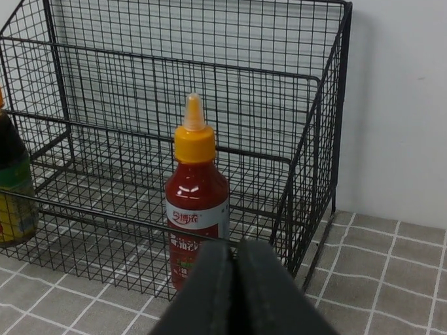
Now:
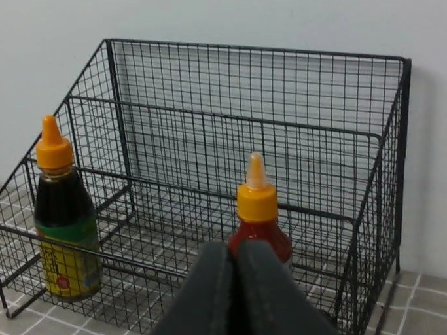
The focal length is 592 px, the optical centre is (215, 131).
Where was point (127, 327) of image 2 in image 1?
[64, 270]
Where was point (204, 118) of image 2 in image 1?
[144, 62]
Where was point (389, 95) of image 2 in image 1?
[330, 38]
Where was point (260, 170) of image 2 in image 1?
[198, 112]
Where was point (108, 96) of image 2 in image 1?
[44, 38]
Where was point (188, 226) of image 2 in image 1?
[129, 171]
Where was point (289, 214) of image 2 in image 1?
[227, 156]
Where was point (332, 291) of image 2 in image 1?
[268, 230]
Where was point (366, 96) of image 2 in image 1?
[307, 40]
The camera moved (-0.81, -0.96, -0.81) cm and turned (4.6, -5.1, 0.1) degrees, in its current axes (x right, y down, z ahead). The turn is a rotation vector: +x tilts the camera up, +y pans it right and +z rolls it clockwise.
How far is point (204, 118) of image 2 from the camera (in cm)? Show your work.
In image 1: (144, 62)
Lens distortion: small
Without the rotation = (144, 62) rotated by (-4.6, 5.1, -0.1) degrees = (197, 110)
Disparity in y = 110 - 118 = -8 px, too small to triangulate
Depth by eye: about 70.7 cm
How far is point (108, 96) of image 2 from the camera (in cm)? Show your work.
In image 1: (44, 38)
Lens distortion: small
Without the rotation = (44, 38) rotated by (-4.6, 5.1, -0.1) degrees = (101, 88)
Disparity in y = 88 - 96 = -8 px, too small to triangulate
Depth by eye: about 76.0 cm
